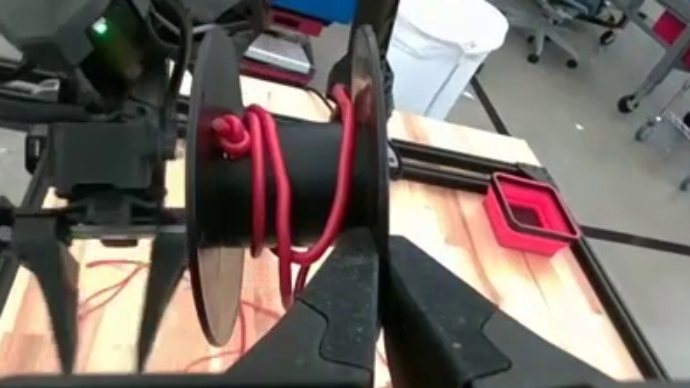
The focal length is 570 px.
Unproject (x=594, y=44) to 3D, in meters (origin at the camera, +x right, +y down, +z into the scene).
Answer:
(1.885, -1.133, 4.253)

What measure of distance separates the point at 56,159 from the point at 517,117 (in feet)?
9.551

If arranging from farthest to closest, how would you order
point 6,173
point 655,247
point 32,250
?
1. point 655,247
2. point 6,173
3. point 32,250

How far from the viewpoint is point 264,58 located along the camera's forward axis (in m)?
2.275

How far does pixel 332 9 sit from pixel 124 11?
192.1 centimetres

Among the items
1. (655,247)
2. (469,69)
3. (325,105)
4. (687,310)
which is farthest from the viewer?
(655,247)

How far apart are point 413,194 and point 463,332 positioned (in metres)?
0.771

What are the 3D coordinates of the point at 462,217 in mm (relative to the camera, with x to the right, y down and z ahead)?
(170, 33, 836)

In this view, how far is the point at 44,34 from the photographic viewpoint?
26.7 cm

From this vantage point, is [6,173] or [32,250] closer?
[32,250]

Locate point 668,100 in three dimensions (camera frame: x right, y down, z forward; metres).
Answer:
(2.032, -0.592, 3.574)

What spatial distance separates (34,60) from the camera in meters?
0.283

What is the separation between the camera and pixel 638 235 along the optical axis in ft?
8.279

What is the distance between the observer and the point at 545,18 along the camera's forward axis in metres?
3.912

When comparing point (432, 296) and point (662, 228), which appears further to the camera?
point (662, 228)

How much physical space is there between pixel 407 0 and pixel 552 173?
1216mm

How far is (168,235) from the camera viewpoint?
32.6 cm

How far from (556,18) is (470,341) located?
4.103m

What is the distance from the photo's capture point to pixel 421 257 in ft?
0.298

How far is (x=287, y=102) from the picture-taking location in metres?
0.887

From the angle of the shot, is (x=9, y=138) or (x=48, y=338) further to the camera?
(x=9, y=138)

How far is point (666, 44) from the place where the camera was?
340.4cm

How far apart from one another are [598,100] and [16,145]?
3162 mm
